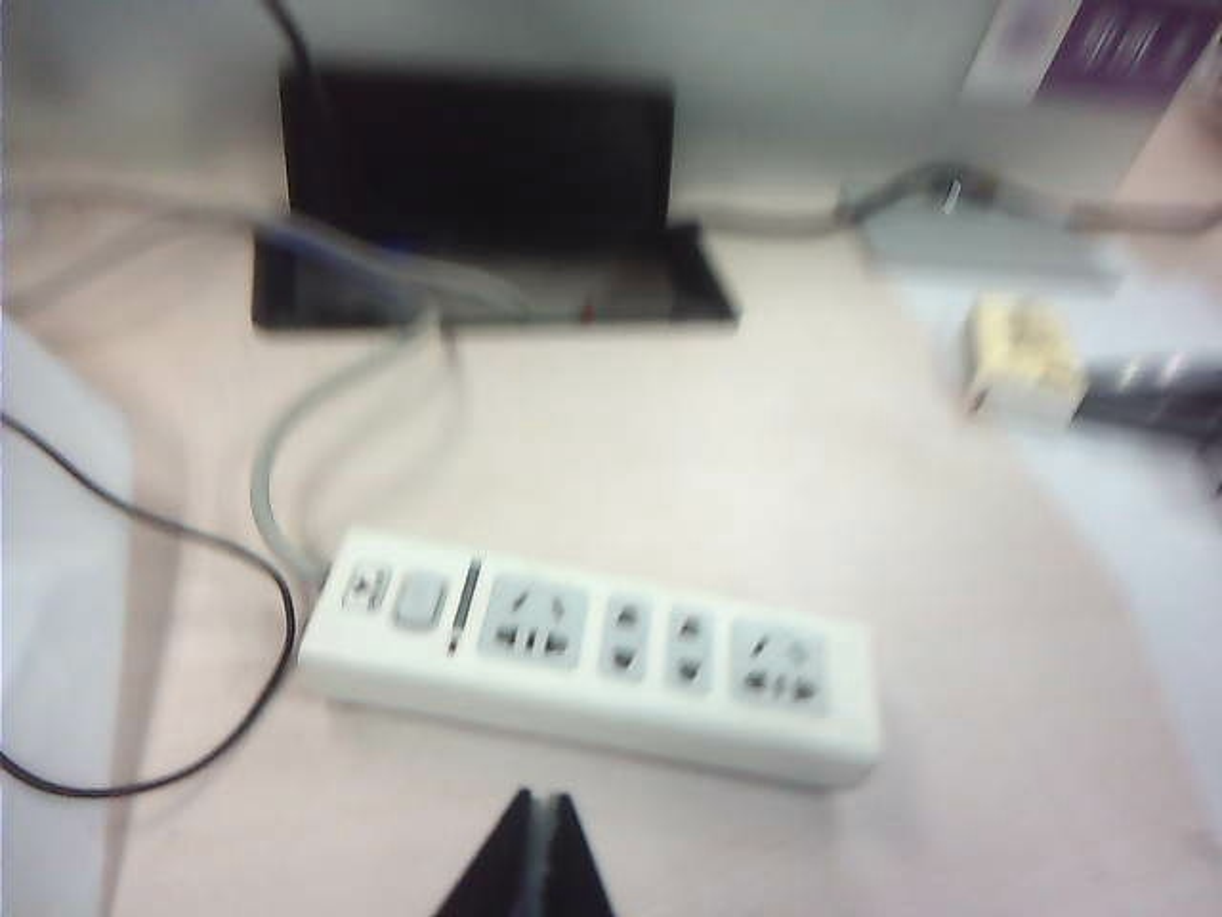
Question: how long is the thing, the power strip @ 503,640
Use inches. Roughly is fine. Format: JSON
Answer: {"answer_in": 8}

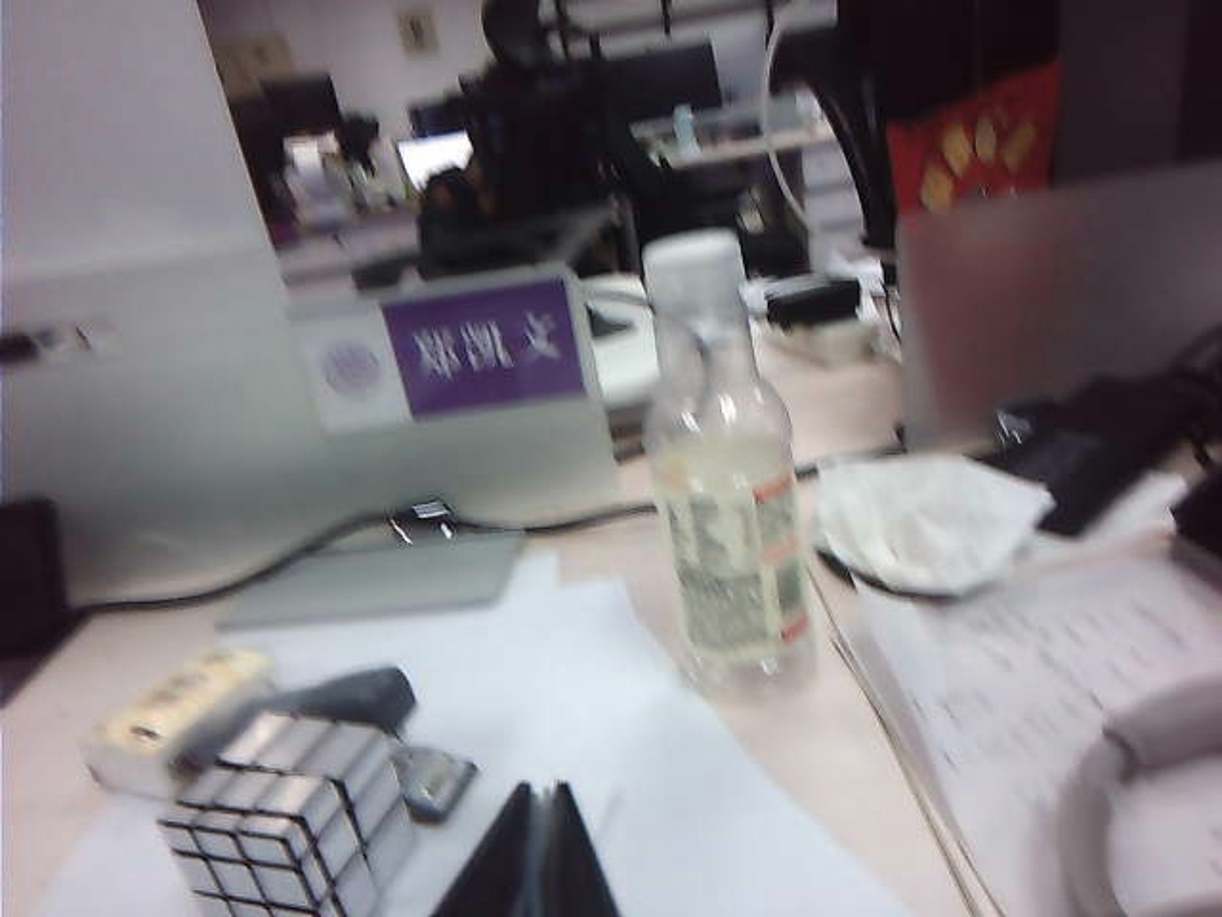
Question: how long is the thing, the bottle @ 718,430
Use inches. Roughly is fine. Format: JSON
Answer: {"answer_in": 8}

